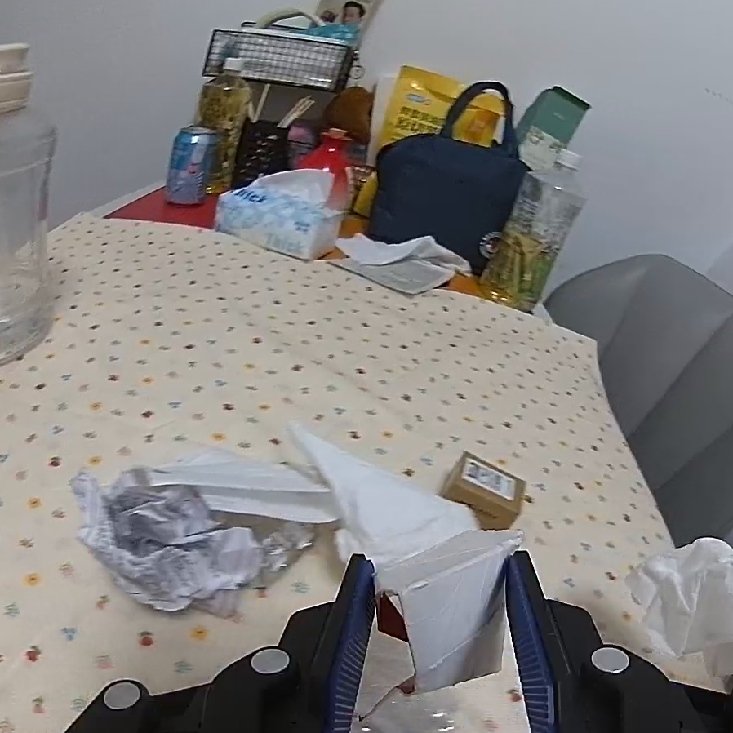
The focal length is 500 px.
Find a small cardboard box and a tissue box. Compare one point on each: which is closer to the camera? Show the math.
Small cardboard box: at (486, 482), depth ≈ 30.0 cm
Tissue box: at (282, 217), depth ≈ 51.2 cm
Comparison: 30.0 < 51.2
Closer: small cardboard box
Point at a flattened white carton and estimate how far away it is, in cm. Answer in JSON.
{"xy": [454, 613], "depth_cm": 11.1}
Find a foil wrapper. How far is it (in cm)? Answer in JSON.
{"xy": [282, 548], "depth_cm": 21.8}
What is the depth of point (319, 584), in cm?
23.9
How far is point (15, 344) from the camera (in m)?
0.26
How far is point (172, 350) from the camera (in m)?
0.34
